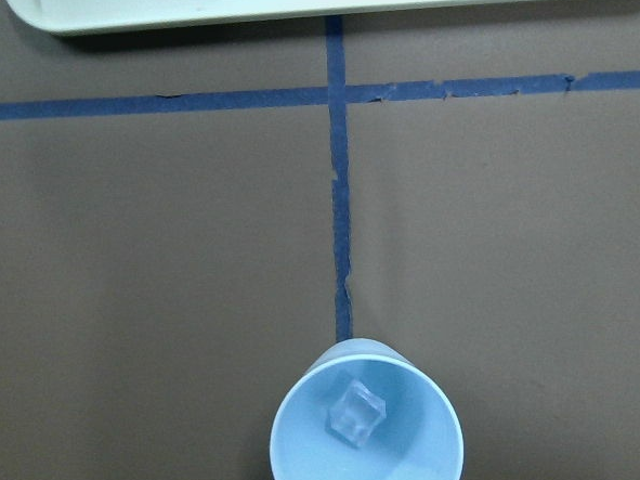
I want to know how far the point at [473, 230] is from the camera. Report lengths in inches.
11.6 inches
Find the distance between the point at [535, 273] and the camera. Report lengths in inches.
11.5 inches
Length of the straight line joining the point at [473, 230] and the point at [60, 468], in inches?
11.6 inches
how far the point at [569, 249] from the point at [535, 273]
Report lengths in inches.
0.9 inches
Estimate the camera's range to the point at [60, 468]. Report lengths in inches.
12.4 inches
From where this photo was taken, how far away is the point at [324, 116], in inches?
11.9 inches
